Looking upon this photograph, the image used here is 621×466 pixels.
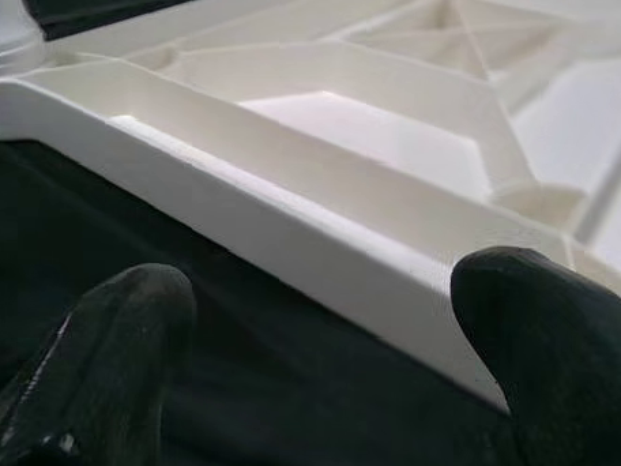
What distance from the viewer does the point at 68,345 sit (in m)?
0.067

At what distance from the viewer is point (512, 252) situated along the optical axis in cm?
9.9

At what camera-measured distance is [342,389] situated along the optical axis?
180 millimetres

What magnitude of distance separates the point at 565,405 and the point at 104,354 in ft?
0.190

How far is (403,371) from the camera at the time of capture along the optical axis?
0.186 metres

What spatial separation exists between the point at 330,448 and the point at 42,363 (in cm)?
11.9

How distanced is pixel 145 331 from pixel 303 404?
11.2 cm

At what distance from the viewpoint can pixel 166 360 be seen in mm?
81

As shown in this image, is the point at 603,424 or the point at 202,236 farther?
the point at 202,236

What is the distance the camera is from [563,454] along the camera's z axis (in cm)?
7.2

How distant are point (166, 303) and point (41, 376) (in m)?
0.026

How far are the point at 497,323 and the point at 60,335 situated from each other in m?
0.065

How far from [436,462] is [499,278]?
0.315 feet

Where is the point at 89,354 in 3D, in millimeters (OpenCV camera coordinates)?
(-27, 15, 65)

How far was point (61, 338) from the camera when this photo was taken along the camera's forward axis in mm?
69

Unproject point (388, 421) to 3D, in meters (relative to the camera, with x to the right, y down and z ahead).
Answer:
(0.024, 0.058, 0.173)

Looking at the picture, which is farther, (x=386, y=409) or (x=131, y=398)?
(x=386, y=409)

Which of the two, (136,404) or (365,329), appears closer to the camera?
(136,404)

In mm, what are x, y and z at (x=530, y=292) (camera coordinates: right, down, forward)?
(32, 9, 82)

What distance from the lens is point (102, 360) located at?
65mm

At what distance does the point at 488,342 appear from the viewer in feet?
0.308
